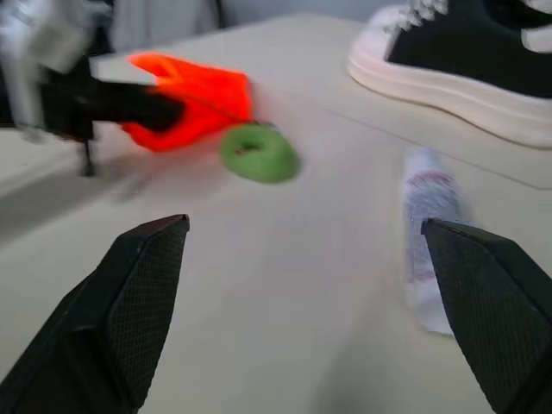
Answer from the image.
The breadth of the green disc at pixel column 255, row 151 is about 64 millimetres.
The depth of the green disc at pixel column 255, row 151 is 280 millimetres.
